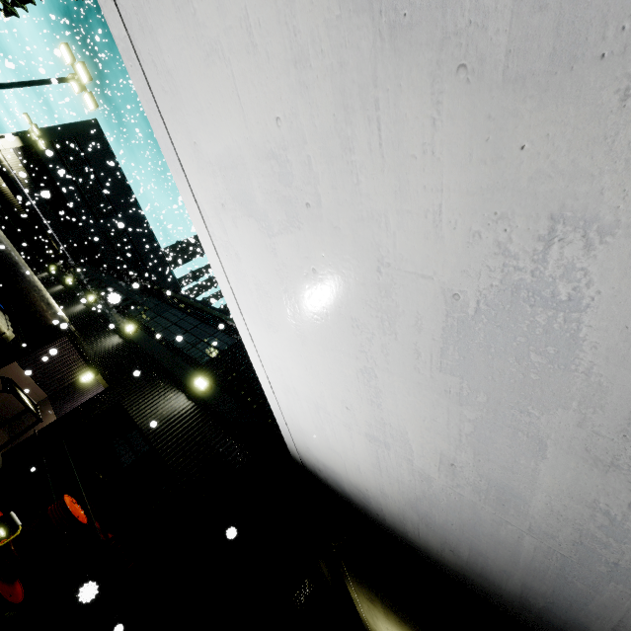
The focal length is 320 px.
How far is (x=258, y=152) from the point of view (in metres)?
2.09

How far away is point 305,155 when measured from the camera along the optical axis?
1.84 meters

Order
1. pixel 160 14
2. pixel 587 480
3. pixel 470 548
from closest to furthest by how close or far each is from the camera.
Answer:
pixel 587 480 → pixel 160 14 → pixel 470 548

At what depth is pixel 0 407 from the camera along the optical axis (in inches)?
498

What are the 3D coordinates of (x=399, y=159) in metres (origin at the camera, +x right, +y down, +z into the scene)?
(0.39, -0.73, 1.48)

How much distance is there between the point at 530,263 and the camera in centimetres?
133

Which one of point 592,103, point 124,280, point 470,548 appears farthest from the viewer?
point 124,280

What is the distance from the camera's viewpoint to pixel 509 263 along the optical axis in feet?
4.56

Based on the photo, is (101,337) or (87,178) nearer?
(101,337)

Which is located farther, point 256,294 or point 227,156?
point 256,294

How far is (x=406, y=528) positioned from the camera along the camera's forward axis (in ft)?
12.2

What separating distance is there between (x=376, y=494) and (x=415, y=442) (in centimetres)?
157

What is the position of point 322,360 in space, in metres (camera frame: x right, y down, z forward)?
(0.07, 0.43, 2.98)

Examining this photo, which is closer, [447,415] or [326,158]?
[326,158]

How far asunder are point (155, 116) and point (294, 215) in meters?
1.67

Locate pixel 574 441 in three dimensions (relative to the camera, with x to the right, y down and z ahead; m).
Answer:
(1.34, 0.65, 1.63)

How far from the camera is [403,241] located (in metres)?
1.70

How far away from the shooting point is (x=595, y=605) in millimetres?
2180

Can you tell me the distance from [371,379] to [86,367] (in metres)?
16.3

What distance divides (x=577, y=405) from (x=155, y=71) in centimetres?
346

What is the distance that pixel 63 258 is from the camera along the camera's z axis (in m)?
28.2

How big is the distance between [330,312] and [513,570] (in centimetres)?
264

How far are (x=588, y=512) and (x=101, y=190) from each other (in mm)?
38241
